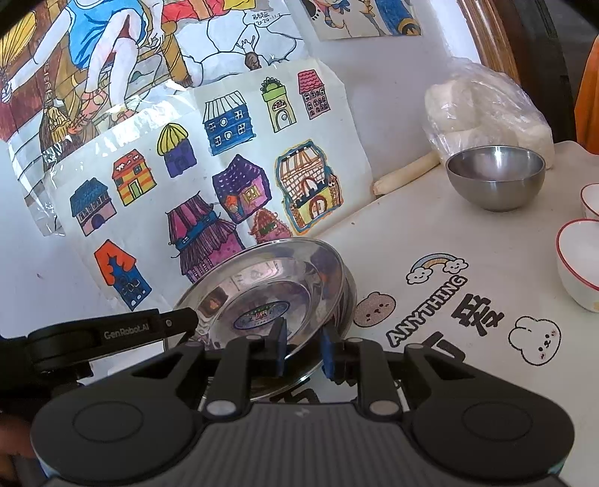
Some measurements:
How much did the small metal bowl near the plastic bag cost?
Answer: The photo can't show that.
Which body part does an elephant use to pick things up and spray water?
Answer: An elephant uses its trunk to do both.
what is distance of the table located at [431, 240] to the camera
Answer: Approximately 0.265m
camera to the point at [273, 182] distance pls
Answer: Approximately 0.314m
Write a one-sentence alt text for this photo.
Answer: A black gripper faces shiny metal dishes on a light surface printed with cartoons, with colorful drawings of houses on the wall behind.
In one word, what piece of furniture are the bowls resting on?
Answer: Table
